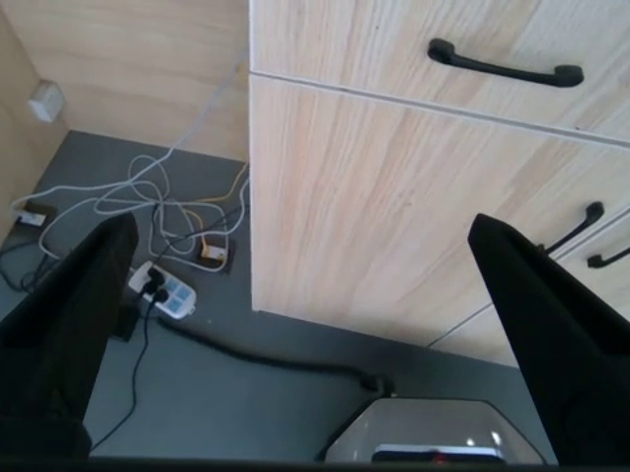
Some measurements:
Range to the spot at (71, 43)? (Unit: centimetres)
Roughly 98.0 cm.

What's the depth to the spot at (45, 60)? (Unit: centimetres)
Roughly 103.1 cm.

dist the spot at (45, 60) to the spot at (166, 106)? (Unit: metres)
Approximately 0.306 m.

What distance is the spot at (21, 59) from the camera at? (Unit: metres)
Maybe 1.005 m.

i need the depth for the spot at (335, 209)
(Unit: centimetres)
It's about 61.2 cm away.

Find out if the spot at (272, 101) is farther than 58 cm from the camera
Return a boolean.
false

